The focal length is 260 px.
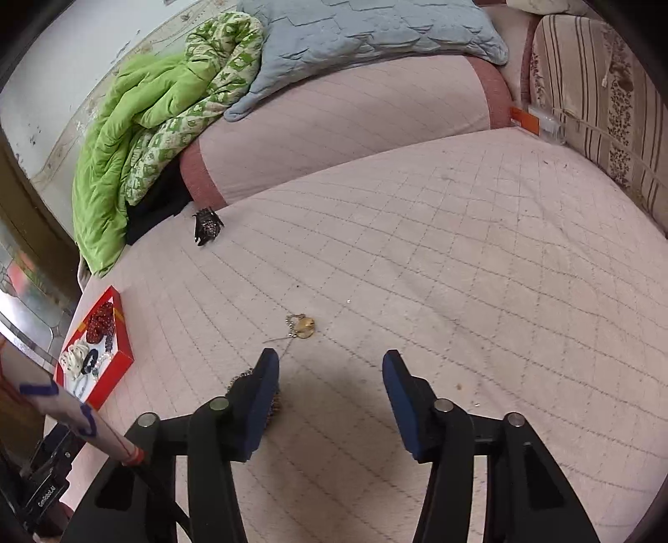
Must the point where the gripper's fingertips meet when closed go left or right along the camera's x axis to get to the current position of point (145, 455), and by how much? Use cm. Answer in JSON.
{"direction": "left", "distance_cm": 5.4}

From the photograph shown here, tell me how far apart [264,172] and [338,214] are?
25.0 centimetres

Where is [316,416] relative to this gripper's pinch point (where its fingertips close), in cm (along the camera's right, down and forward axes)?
(-1.2, 6.4, 5.5)

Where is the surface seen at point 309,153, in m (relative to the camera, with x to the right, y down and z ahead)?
(-0.041, -0.268, 0.461)

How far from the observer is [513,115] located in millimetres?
358

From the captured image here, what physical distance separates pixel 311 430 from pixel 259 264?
216 millimetres

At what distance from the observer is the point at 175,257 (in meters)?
0.433

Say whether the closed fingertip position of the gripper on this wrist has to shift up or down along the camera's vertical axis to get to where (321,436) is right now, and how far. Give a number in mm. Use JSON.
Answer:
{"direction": "down", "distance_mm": 75}

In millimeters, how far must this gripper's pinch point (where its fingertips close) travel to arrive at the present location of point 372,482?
100

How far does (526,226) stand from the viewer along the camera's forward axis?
22.2 centimetres

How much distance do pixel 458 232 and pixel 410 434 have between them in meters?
0.240

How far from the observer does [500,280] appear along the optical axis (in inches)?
7.88

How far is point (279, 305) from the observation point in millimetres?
269

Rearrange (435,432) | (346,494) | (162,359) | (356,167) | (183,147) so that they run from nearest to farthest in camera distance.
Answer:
(435,432) < (346,494) < (162,359) < (356,167) < (183,147)

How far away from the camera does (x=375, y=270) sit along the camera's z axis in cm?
25.8

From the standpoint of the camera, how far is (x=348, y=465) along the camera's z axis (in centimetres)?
15.1

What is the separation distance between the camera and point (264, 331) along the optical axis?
25.4 cm

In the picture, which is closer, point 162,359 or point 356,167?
point 162,359

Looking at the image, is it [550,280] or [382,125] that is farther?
[382,125]

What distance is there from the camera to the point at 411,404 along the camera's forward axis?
0.077 meters

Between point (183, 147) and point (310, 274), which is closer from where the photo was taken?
point (310, 274)

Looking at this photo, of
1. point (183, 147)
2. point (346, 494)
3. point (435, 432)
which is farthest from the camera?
point (183, 147)

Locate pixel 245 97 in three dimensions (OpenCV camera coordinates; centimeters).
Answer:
(-16.8, -38.1, 38.9)

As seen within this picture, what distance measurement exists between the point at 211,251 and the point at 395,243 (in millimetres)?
289

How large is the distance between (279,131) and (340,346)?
16.86 inches

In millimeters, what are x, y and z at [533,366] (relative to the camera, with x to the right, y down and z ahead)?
(156, 59, 145)

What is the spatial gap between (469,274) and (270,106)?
1.538 ft
